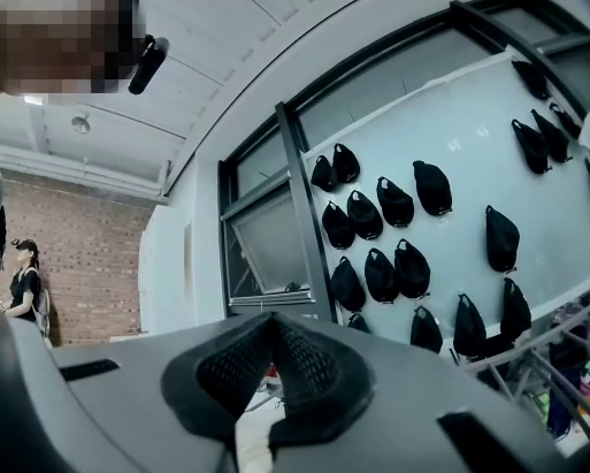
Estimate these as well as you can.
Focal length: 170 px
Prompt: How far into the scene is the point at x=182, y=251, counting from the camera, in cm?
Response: about 122.6 centimeters

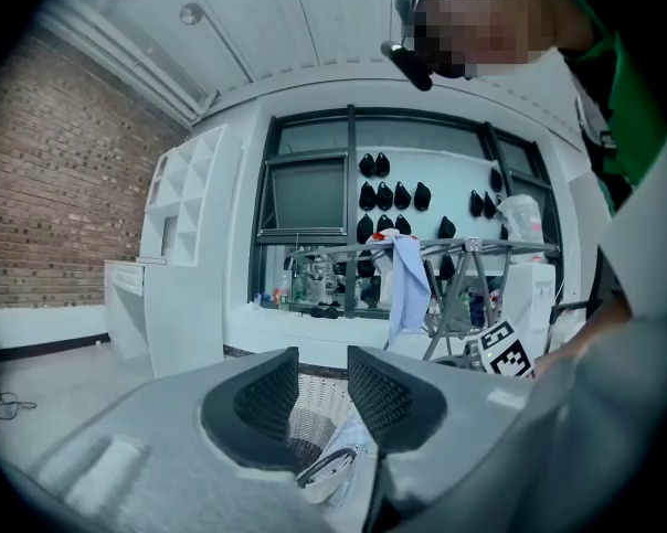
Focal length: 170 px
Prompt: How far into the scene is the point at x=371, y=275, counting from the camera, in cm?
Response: about 138.9 centimeters

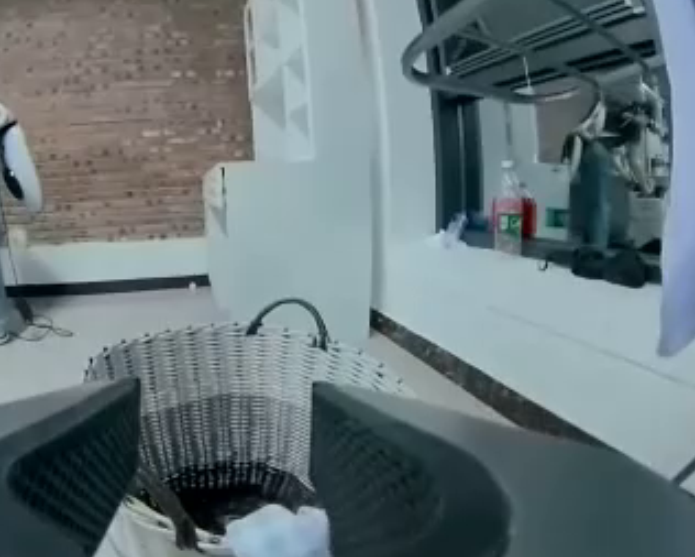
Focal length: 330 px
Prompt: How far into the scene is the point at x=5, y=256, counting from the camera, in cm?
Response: about 143.1 centimeters

